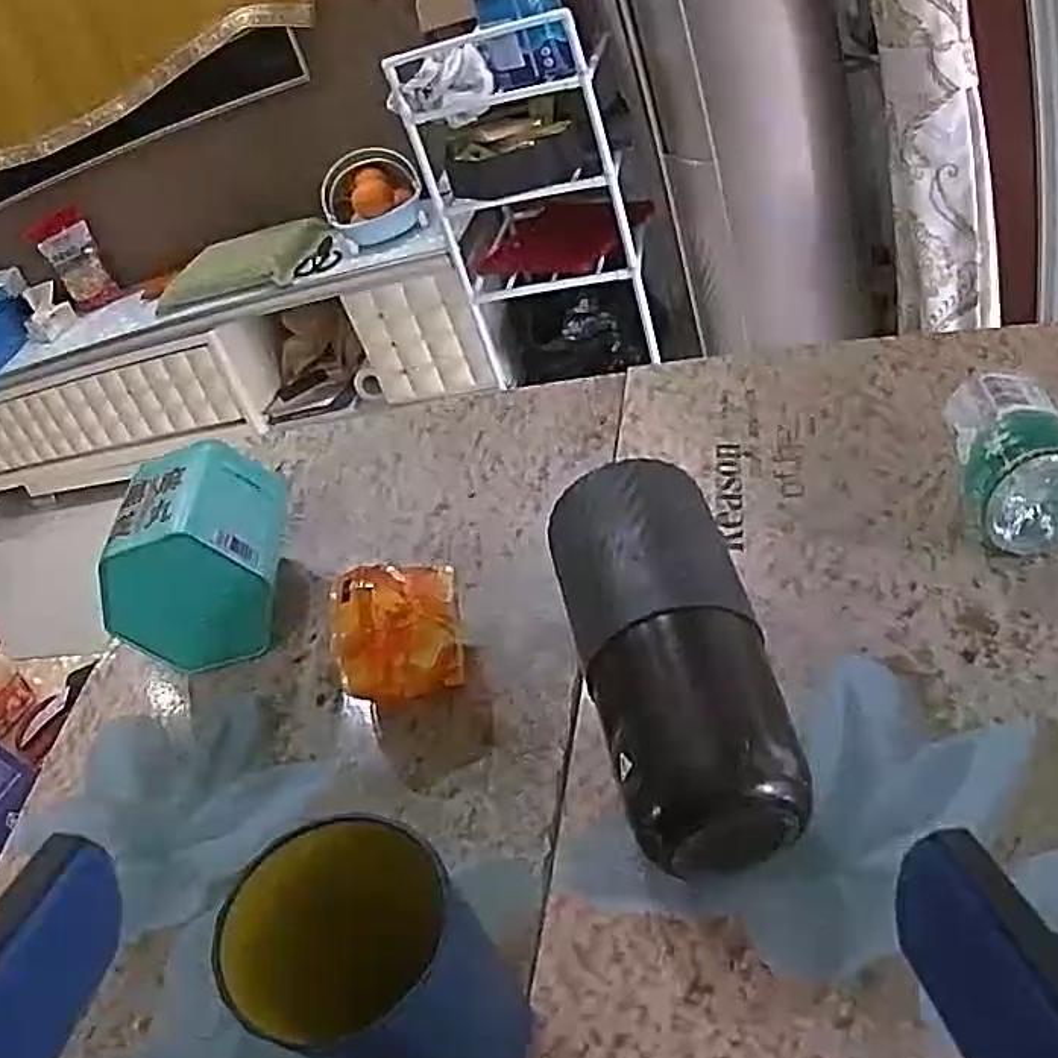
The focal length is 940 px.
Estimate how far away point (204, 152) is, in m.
1.880
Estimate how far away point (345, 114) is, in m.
1.785
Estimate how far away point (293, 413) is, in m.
2.065
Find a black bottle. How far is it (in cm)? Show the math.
Pixel: (685, 692)
Opposite edges: (591, 695), (762, 637)
Size in the image = √((762 - 591)² + (695 - 637)²) = 181 px
True size ≈ 6.9 cm
Distance = focal length × true size / size in the image = 940 × 6.9 / 181 = 35.8 cm
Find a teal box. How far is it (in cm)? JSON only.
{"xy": [187, 562], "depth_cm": 46.6}
